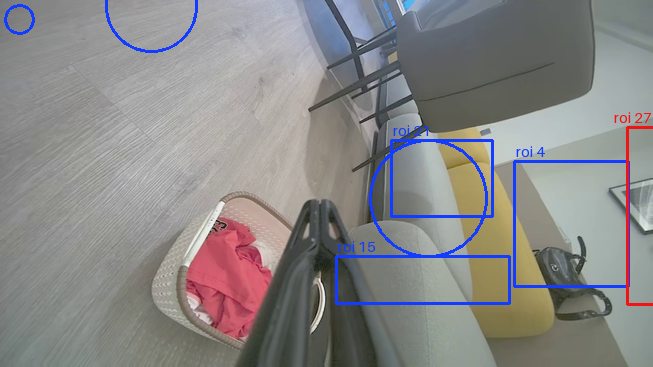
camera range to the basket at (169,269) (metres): 0.360
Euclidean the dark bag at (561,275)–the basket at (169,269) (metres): 1.884
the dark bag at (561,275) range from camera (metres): 1.328
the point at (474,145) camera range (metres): 2.050
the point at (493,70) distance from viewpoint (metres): 0.807
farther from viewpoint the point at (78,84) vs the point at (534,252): point at (534,252)
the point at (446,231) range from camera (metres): 1.004
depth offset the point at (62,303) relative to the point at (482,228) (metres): -1.242
